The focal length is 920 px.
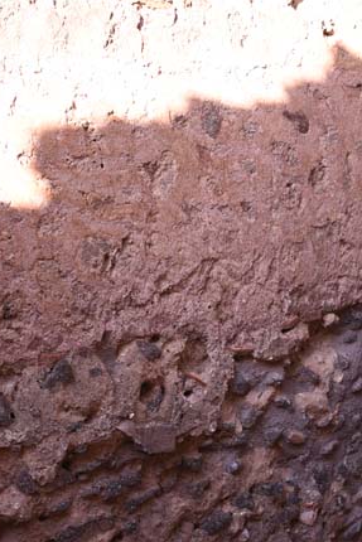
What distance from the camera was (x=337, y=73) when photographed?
2.99 meters

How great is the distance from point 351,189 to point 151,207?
2.57ft

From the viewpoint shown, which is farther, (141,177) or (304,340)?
(304,340)

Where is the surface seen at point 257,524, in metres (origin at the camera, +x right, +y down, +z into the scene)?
(0.25, 0.81, 2.92)

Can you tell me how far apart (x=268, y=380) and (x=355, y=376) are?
1.34 ft

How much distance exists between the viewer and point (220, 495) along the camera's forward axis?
2806mm

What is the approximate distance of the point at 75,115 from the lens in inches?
94.3

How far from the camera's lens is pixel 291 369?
3.00m

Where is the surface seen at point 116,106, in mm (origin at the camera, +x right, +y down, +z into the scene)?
(-173, -438, 2479)

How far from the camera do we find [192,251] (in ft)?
8.64

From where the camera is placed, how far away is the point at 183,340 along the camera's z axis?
264 cm

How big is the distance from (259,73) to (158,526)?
4.51 ft

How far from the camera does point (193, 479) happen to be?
2742 millimetres

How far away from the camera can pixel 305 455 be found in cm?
306

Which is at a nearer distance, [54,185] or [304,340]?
[54,185]

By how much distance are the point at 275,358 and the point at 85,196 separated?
34.2 inches

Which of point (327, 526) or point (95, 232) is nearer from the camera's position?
point (95, 232)

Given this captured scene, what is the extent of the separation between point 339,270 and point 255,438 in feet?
2.00

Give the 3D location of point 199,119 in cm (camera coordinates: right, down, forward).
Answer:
(5, -43, 265)

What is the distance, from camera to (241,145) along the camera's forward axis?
2740 millimetres

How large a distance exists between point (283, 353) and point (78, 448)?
0.79m
